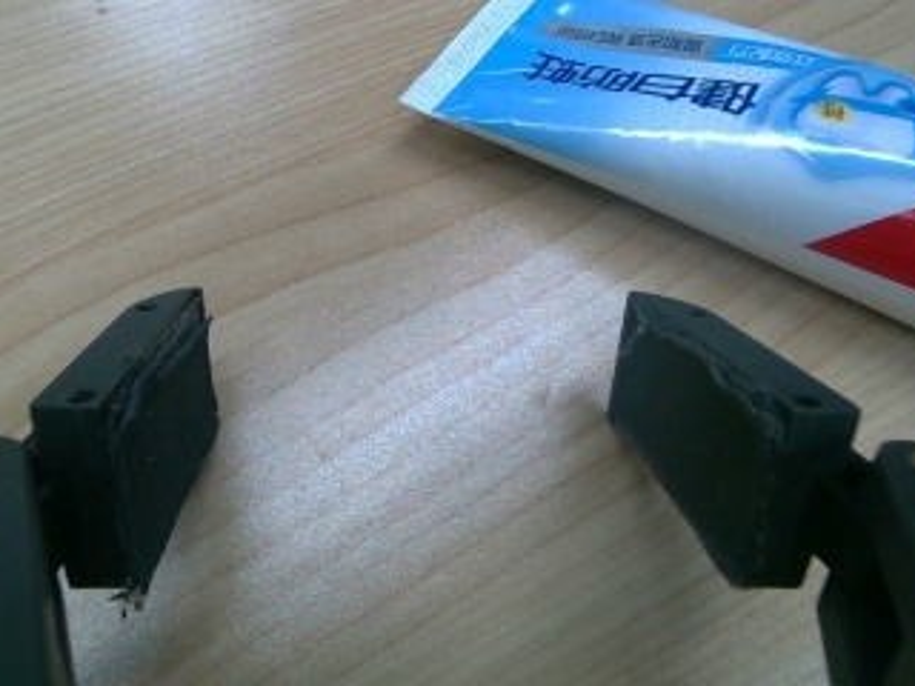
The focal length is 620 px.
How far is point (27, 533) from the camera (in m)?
0.055
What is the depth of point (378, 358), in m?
0.112
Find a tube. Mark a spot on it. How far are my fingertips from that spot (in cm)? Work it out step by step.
Where the fingertips would meet: pixel (402, 316), depth: about 10.8 cm
Tube: pixel (742, 121), depth: about 10.7 cm
Ahead = object depth - fingertip depth = 10.7 - 10.8 = -0.1 cm
Right of the fingertips: about 5.9 cm
Down from the fingertips: about -3.4 cm
Distance = sqrt(ahead^2 + right^2 + down^2) = sqrt((-0.1)^2 + 5.9^2 + (-3.4)^2) = 6.8 cm
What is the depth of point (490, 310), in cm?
11.7
